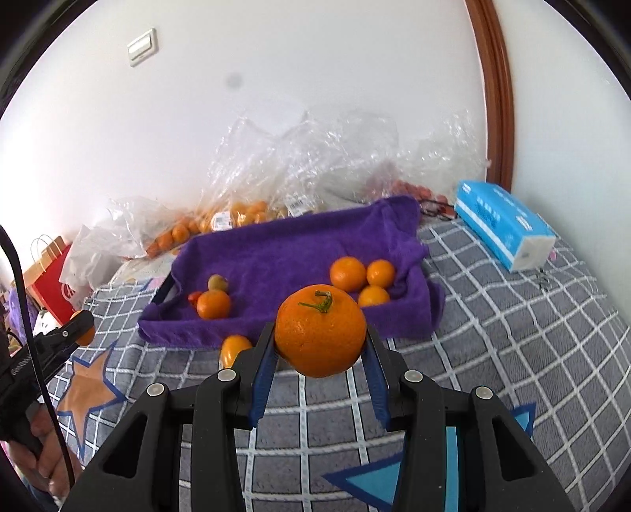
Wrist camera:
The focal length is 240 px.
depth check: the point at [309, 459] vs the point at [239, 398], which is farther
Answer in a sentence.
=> Checking the point at [309, 459] against the point at [239, 398], the farther from the camera turns out to be the point at [309, 459].
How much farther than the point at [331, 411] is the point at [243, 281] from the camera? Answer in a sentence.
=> Seen from the camera, the point at [243, 281] lies further off than the point at [331, 411] by about 14.7 centimeters.
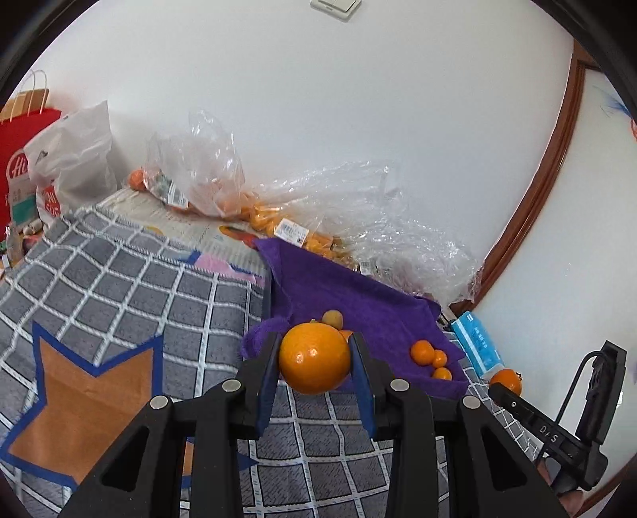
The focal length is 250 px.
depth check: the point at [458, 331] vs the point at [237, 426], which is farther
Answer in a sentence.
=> Checking the point at [458, 331] against the point at [237, 426], the farther from the camera turns out to be the point at [458, 331].
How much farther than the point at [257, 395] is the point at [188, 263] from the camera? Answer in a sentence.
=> Seen from the camera, the point at [188, 263] lies further off than the point at [257, 395] by about 19.1 centimeters.
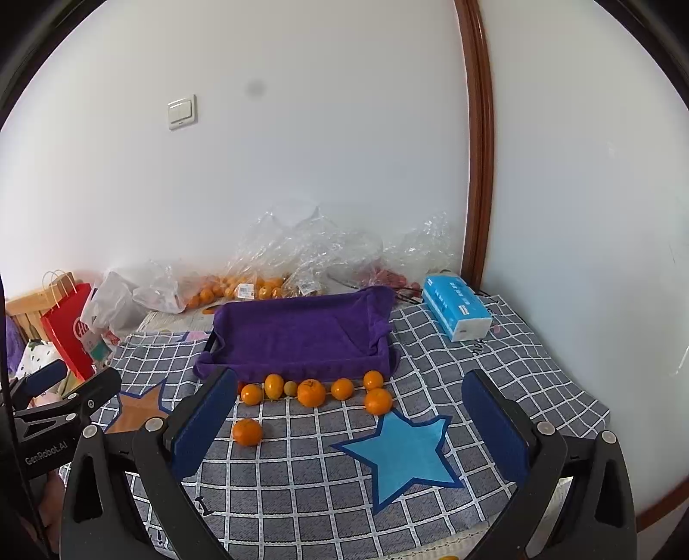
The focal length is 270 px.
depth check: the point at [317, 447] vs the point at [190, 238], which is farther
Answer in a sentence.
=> Checking the point at [317, 447] against the point at [190, 238], the farther from the camera turns out to be the point at [190, 238].
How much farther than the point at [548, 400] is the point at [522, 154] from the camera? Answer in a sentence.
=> Seen from the camera, the point at [522, 154] lies further off than the point at [548, 400] by about 14.4 centimeters.
